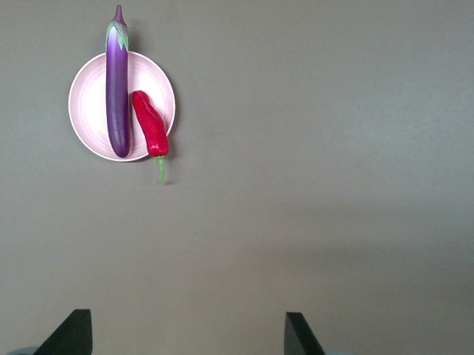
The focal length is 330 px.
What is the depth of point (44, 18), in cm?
61.3
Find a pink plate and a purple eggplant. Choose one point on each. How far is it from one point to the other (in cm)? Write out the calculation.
Pink plate: at (145, 75), depth ≈ 61.2 cm
Purple eggplant: at (117, 106), depth ≈ 57.5 cm
Difference across the image ≈ 8.0 cm
Depth difference = 61.2 − 57.5 = 3.7 cm
Straight-line distance = √(difference across the image² + depth difference²) = √(8.0² + 3.7²) = 8.8 cm
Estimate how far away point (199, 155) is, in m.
0.635
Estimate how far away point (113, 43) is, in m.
0.546
